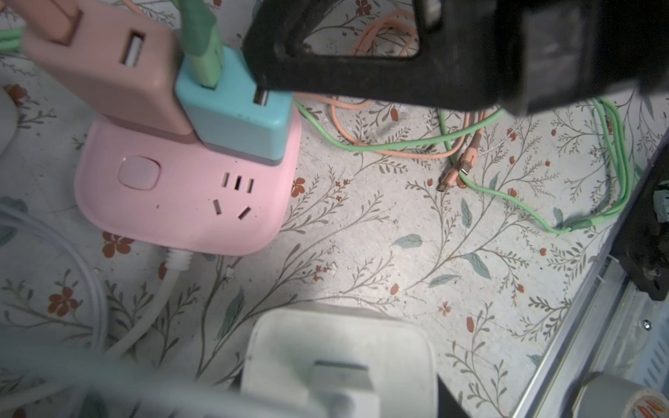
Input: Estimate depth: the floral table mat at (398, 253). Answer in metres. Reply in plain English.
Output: About 0.179 m from the camera.
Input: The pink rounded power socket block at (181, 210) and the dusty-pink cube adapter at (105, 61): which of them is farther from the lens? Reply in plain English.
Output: The pink rounded power socket block is more distant.
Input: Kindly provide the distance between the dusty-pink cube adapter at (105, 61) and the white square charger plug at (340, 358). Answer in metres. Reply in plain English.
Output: Close to 0.110 m.
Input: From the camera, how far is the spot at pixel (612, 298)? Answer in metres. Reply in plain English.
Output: Somewhere near 0.236 m.
